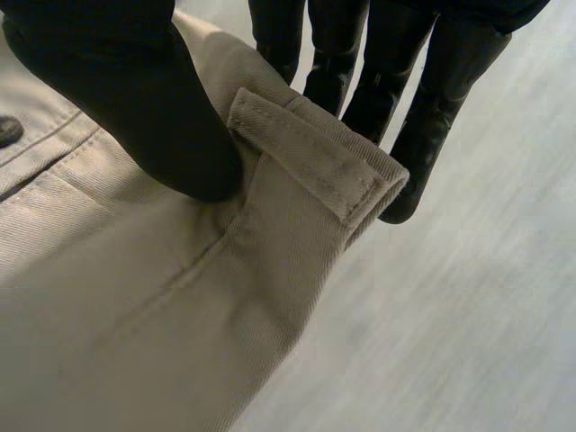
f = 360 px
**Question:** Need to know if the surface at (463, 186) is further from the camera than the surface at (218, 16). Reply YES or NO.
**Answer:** NO

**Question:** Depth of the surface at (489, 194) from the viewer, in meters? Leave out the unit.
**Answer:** 0.488

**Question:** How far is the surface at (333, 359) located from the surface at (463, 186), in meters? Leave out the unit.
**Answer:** 0.303

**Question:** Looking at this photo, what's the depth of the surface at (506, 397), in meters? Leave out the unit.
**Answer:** 0.415

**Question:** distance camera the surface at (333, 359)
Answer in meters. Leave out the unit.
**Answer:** 0.479

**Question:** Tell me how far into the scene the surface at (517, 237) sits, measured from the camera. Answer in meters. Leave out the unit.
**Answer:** 0.462

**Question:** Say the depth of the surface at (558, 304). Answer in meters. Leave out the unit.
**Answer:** 0.428

